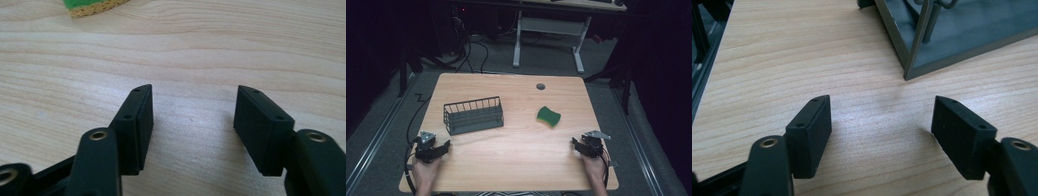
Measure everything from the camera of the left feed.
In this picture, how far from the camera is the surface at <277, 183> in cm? 9.7cm
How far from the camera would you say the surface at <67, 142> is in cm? 10.8cm
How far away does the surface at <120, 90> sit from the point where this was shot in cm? 12.3cm
